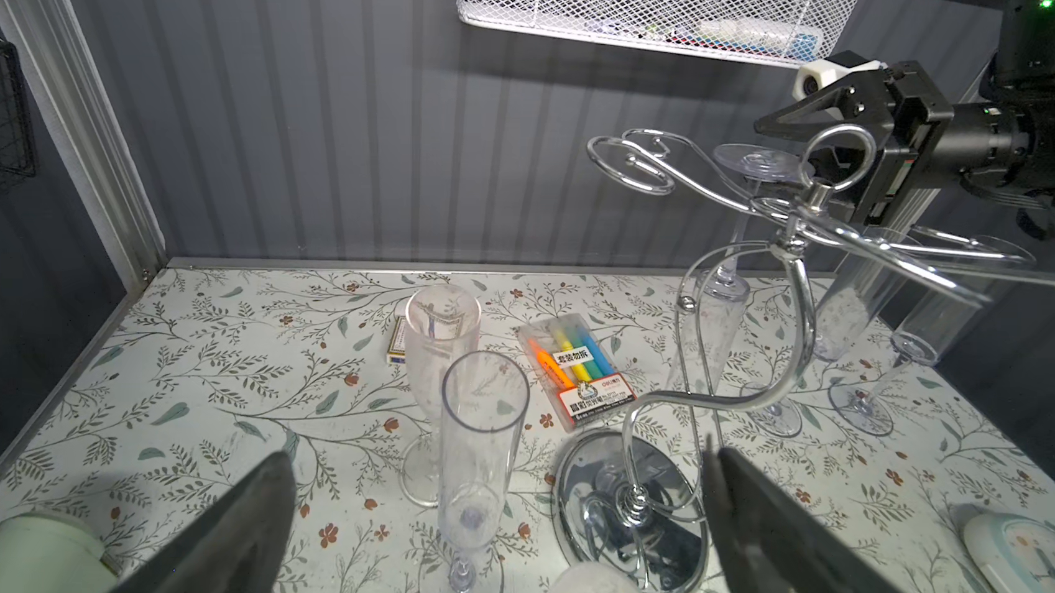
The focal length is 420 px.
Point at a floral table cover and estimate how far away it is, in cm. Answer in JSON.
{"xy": [240, 367], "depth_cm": 48.0}
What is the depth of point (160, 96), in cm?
50.4
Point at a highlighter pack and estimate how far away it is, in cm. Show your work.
Pixel: (584, 385)
Edges: (551, 318), (601, 415)
Span in pixels = √((601 - 551)² + (415 - 318)²) = 109 px
Actual span ≈ 13.6 cm
Distance from the camera = focal length · actual span / span in pixels = 420 · 13.6 / 109 = 52.4 cm
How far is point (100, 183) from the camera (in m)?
0.520
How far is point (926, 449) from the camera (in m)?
0.508
